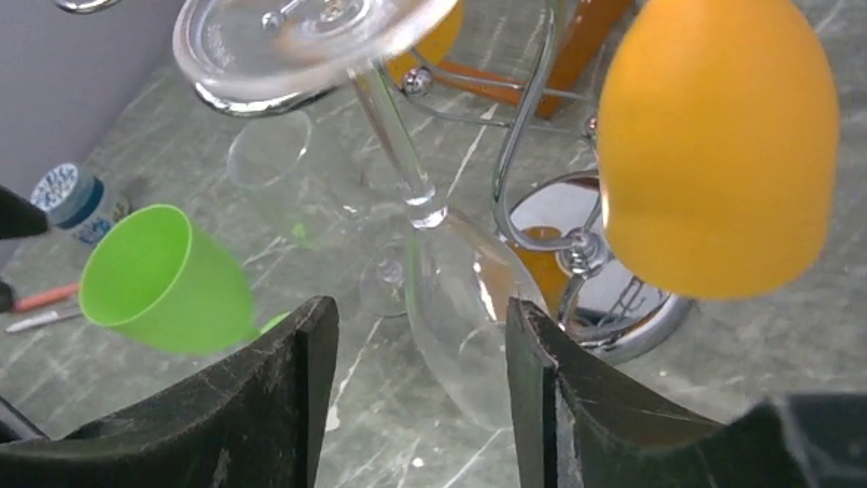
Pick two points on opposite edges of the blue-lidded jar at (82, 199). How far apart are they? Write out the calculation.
Real span ≈ 6.0 cm
Endpoints: (61, 227), (98, 179)
Apparent span = √((98 − 61)² + (227 − 179)²) = 61 px
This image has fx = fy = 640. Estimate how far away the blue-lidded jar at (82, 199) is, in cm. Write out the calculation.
Distance = focal length × real span ÷ apparent span = 640 × 6.0 ÷ 61 = 63.0 cm
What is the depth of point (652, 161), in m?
0.207
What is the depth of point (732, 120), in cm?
19.0
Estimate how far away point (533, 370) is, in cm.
10.1
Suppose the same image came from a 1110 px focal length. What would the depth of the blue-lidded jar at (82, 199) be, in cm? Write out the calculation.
Distance = focal length × real span ÷ apparent span = 1110 × 6.0 ÷ 61 = 109.2 cm
